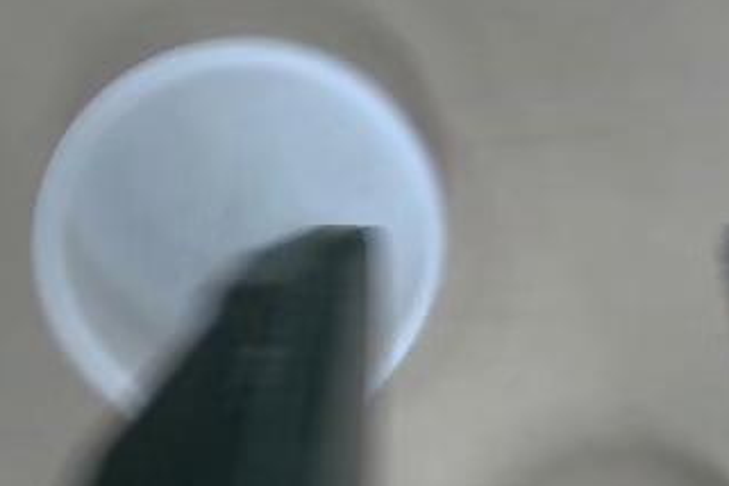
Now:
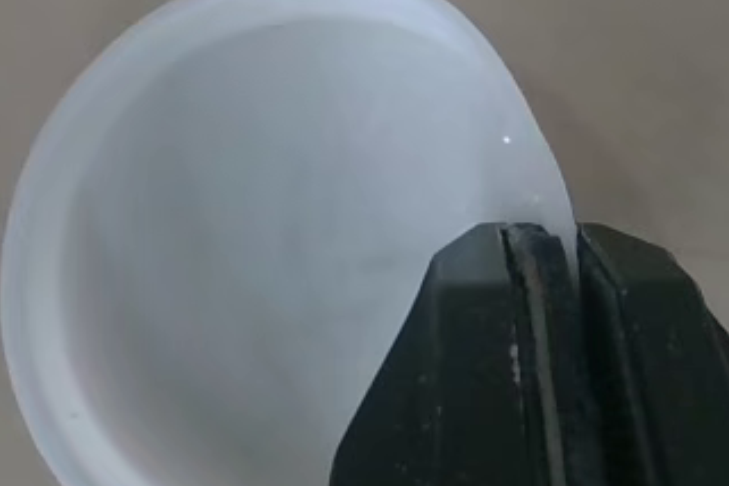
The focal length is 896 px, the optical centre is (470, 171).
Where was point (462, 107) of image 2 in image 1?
[260, 111]
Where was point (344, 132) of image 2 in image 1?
[190, 146]
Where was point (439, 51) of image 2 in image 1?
[237, 81]
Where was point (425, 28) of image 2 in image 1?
[225, 70]
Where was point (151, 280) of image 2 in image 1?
[86, 268]
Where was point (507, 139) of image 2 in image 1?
[293, 122]
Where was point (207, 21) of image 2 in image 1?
[84, 97]
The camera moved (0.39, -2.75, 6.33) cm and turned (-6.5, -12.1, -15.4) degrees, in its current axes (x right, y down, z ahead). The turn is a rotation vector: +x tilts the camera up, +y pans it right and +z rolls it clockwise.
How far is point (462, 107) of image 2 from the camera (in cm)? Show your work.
In image 1: (260, 111)
Lens distortion: small
With the camera's turn undone = (260, 111) rotated by (6.5, 12.1, 15.4) degrees = (486, -17)
Parallax in y = -17 - 107 = -124 px
Pixels from centre = -17 - 171 = -188 px
Depth = (focal length · move down - pixels from centre · move ahead) / parallax = (896 · (-2.75) - (-188) · 6.33) / (-124) = (-2464 - (-1190.04)) / (-124) = -1273.96 / (-124) = 10.3 cm
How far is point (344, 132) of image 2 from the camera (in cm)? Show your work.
In image 1: (190, 146)
Lens distortion: small
With the camera's turn undone = (190, 146) rotated by (6.5, 12.1, 15.4) degrees = (413, 0)
Parallax in y = 0 - 132 = -132 px
Pixels from centre = 0 - 171 = -171 px
Depth = (focal length · move down - pixels from centre · move ahead) / parallax = (896 · (-2.75) - (-171) · 6.33) / (-132) = (-2464 - (-1082.43)) / (-132) = -1381.57 / (-132) = 10.5 cm
